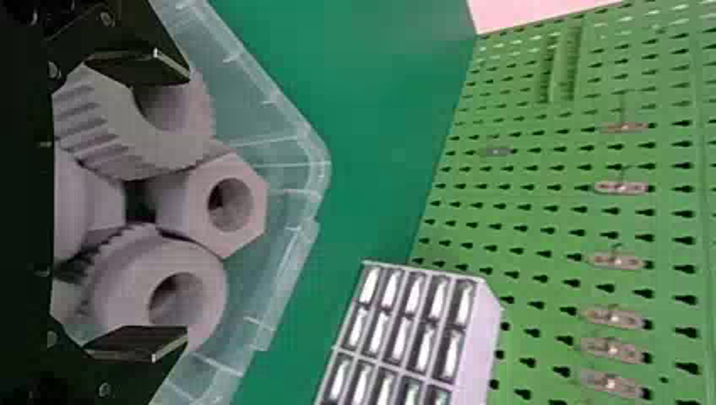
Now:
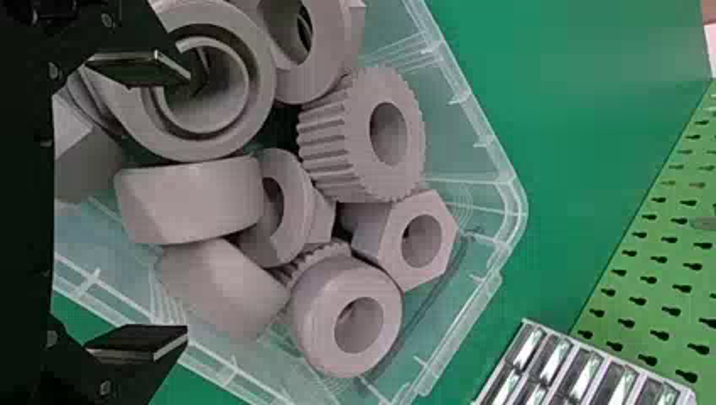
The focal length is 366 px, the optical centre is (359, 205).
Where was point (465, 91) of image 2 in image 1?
[236, 48]
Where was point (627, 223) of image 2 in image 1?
[435, 161]
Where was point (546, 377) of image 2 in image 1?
[387, 304]
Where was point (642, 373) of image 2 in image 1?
[452, 277]
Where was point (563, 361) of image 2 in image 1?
[398, 287]
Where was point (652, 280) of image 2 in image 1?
[457, 204]
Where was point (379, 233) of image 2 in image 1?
[180, 205]
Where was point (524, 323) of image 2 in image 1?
[364, 264]
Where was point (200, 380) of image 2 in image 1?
out of view
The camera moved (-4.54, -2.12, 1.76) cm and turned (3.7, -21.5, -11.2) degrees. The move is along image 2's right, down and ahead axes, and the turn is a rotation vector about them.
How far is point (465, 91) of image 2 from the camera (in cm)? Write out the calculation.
Match in image 1: (236, 48)
Lens distortion: small
With the camera's turn undone = (236, 48) rotated by (-3.7, 21.5, 11.2) degrees = (406, 74)
Shift in x = 406 − 465 = -59 px
Pixels from centre = 406 − 359 = 47 px
Depth = (focal length × move right − pixels from centre × move ahead) ÷ shift = (366 × (-4.54) − 47 × 1.76) ÷ (-59) = (-1661.64 − 82.72) ÷ (-59) = -1744.36 ÷ (-59) = 29.6 cm
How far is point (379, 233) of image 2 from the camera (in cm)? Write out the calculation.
Match in image 1: (180, 205)
Lens distortion: small
With the camera's turn undone = (180, 205) rotated by (-3.7, 21.5, 11.2) degrees = (330, 209)
Shift in x = 330 − 379 = -49 px
Pixels from centre = 330 − 359 = -29 px
Depth = (focal length × move right − pixels from centre × move ahead) ÷ shift = (366 × (-4.54) − (-29) × 1.76) ÷ (-49) = (-1661.64 − (-51.04)) ÷ (-49) = -1610.6 ÷ (-49) = 32.9 cm
